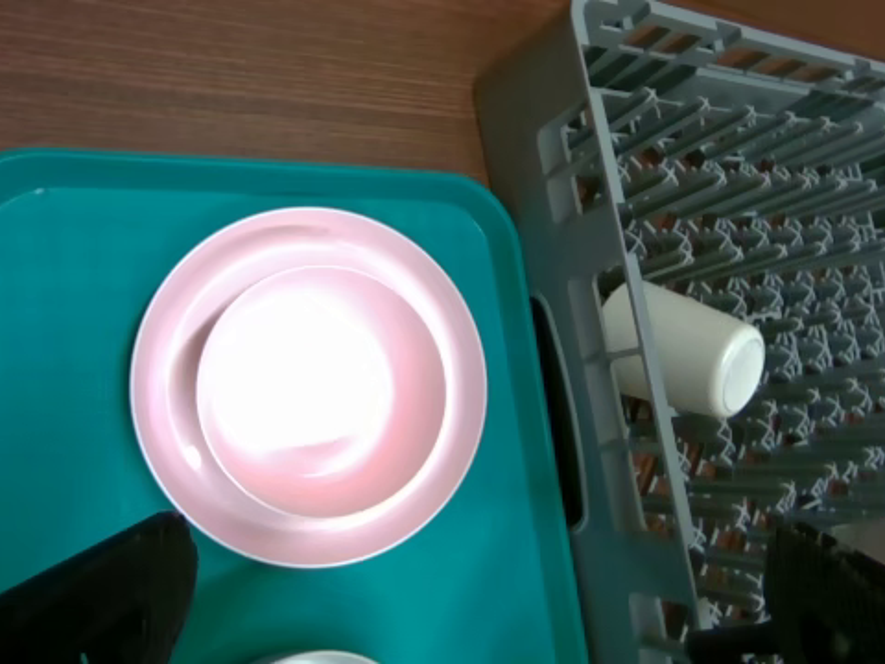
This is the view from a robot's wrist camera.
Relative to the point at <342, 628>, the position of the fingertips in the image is higher.
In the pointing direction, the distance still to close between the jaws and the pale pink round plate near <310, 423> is 19.2 centimetres.
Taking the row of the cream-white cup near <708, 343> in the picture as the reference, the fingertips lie below it.
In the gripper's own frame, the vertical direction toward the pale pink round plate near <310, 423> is down.
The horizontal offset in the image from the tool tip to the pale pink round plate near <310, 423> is 9.1 centimetres left.
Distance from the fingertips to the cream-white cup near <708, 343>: 27.1 centimetres.
